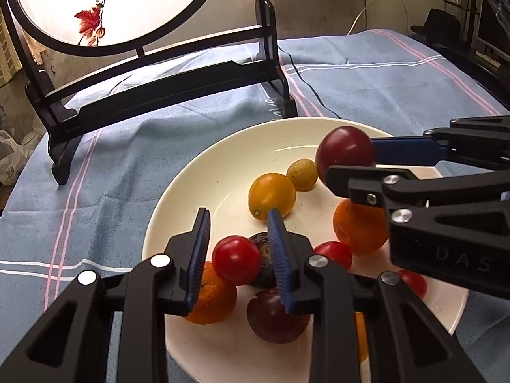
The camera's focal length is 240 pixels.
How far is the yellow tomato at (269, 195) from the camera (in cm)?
19.0
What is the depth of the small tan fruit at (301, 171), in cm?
21.0
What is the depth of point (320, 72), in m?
0.387
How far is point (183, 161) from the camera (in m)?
0.276
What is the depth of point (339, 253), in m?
0.140
